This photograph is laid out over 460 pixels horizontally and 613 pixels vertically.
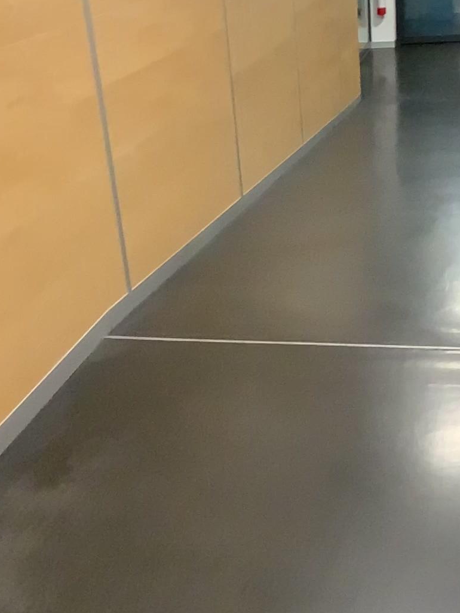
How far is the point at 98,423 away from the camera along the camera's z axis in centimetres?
283

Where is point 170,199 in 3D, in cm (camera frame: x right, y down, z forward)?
(-26, -46, 415)

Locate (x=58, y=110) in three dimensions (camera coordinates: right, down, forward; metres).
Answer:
(-0.54, -0.62, 3.05)

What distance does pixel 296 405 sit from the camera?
282 centimetres

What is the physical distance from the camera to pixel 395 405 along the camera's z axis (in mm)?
2756

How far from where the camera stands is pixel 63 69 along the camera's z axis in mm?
3070

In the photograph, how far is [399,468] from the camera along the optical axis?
2464 mm

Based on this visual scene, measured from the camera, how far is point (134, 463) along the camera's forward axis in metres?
2.61

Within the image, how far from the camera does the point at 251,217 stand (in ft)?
15.6

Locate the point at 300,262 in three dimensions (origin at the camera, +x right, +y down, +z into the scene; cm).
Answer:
(30, -18, 400)

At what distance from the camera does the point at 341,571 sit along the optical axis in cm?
212

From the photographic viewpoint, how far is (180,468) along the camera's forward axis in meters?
2.57
